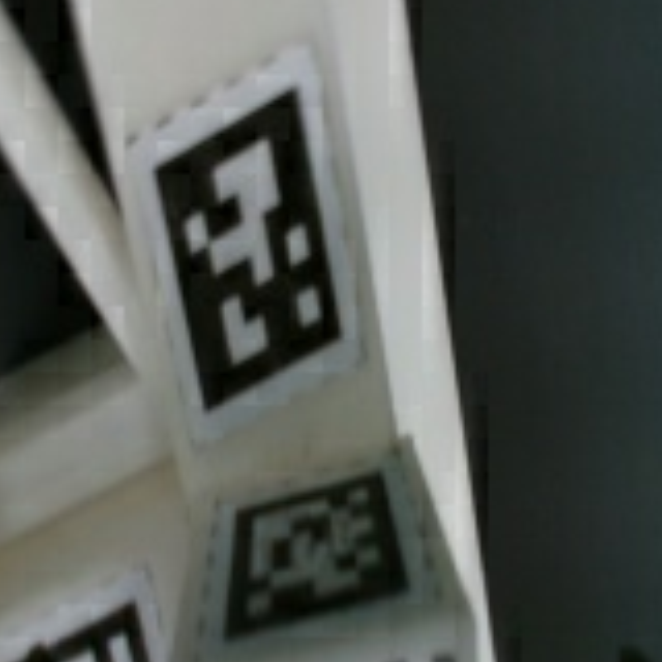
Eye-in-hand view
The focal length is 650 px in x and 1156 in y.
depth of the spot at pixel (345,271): 4 in
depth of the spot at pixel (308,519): 4 in
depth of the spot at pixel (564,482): 8 in
